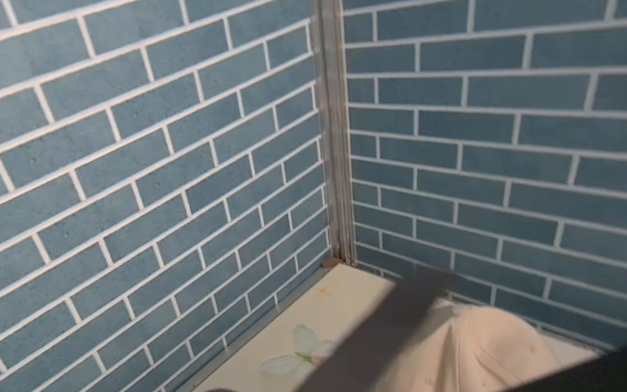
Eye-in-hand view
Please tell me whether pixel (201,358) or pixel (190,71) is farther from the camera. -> pixel (201,358)
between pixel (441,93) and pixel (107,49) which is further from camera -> pixel (441,93)
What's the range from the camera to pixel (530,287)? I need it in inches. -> 25.5 inches
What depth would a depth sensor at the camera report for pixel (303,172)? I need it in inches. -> 28.5 inches
